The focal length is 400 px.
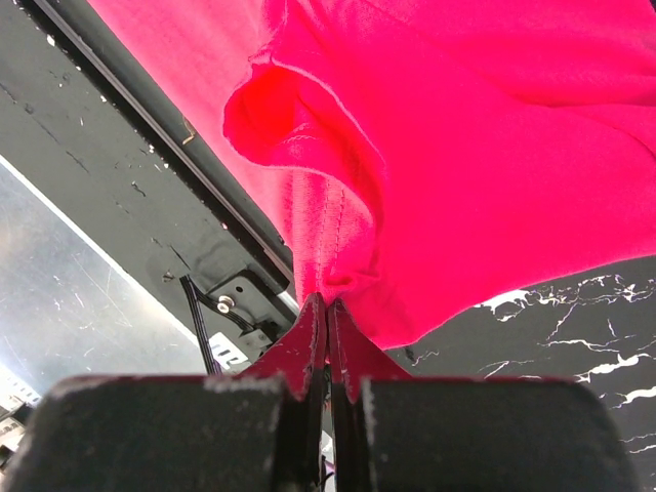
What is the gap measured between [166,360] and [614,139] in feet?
1.346

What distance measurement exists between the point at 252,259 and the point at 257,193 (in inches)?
2.56

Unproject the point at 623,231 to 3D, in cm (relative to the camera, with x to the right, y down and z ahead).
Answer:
(14.2, -0.9, 19.3)

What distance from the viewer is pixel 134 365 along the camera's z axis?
0.431 metres

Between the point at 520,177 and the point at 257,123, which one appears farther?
the point at 520,177

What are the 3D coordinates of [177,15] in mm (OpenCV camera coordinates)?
(-85, -130, 220)

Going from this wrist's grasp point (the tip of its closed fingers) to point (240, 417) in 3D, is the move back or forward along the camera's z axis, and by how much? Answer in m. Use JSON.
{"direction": "back", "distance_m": 0.110}

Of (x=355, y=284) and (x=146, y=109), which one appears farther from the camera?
(x=146, y=109)

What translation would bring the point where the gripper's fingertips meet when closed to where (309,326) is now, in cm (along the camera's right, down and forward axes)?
(-0.4, 0.1, -4.2)

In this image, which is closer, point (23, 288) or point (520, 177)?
point (520, 177)

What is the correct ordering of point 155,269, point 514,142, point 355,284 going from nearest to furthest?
point 355,284
point 514,142
point 155,269

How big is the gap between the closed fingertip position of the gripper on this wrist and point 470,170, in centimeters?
9.9

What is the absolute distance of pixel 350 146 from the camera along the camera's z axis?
6.48 inches

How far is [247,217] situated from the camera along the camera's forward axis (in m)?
0.301

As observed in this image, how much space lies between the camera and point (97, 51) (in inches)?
9.96

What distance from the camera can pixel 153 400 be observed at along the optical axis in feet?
0.105

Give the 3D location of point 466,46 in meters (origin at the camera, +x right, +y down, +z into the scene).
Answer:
(0.058, -0.088, 0.171)

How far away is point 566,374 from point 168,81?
0.332 meters

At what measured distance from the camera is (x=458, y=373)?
316 millimetres

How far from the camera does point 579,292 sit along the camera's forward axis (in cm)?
25.0

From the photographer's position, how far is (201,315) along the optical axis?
342 millimetres

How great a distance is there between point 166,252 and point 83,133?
4.06 inches

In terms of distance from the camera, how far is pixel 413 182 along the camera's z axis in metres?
0.193

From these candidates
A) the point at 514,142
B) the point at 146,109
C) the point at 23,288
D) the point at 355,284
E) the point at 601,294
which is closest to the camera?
the point at 355,284

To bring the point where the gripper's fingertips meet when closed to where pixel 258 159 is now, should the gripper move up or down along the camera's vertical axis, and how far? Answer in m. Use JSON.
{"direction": "up", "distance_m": 0.053}

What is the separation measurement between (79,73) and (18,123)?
7.5 centimetres

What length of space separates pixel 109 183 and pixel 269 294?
0.481 ft
